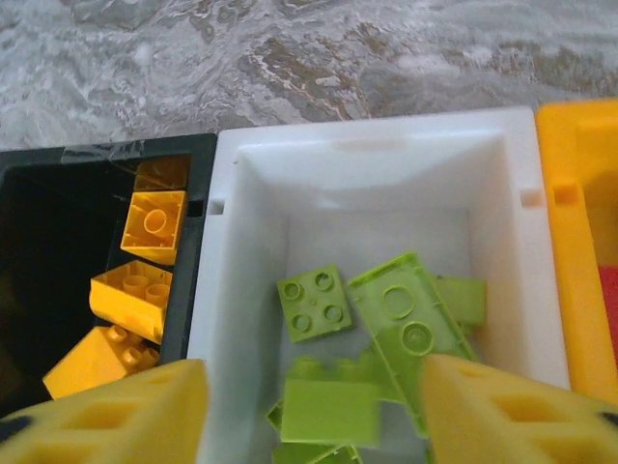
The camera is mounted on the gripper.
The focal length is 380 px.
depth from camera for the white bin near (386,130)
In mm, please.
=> The white bin near (386,130) sits about 141 millimeters away.
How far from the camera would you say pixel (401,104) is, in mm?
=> Estimated at 232 millimeters.
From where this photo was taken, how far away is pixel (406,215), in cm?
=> About 20.7 centimeters.
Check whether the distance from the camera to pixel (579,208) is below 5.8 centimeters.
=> no
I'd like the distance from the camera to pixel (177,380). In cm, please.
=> Looks like 7.8 centimeters.
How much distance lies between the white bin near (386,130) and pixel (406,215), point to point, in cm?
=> approx 7.6 centimeters
